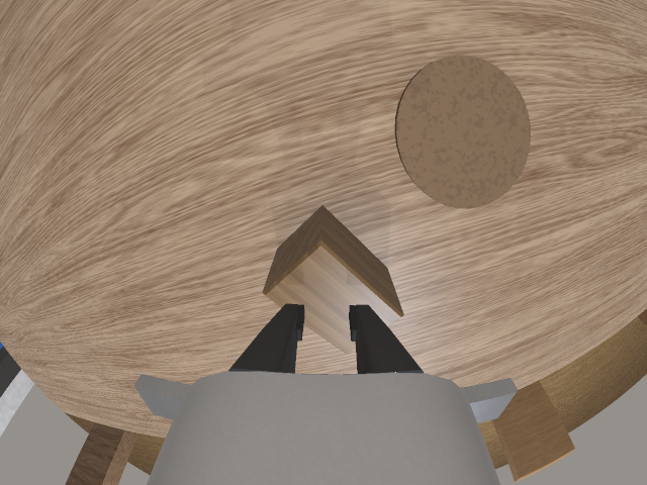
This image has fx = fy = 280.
Question: How big is the gap between the gripper tips and the coaster at 462,131? I need it in meters. Reply in plain English.
Answer: The coaster at 462,131 sits 0.118 metres from the gripper's fingertips.

Question: For the fingers to point straight at the block at 331,278, how much horizontal and vertical travel is needed? I need it in meters. Reply in plain English.
Answer: Relative to where the gripper currently aims, the block at 331,278 lies 0.002 metres to the right and 0.010 metres up.

Question: How far is it from the fingertips to the point at 320,141? I need it in meters. Reply in plain English.
Answer: The Euclidean distance from the gripper fingertips to the point at 320,141 is 0.086 metres.

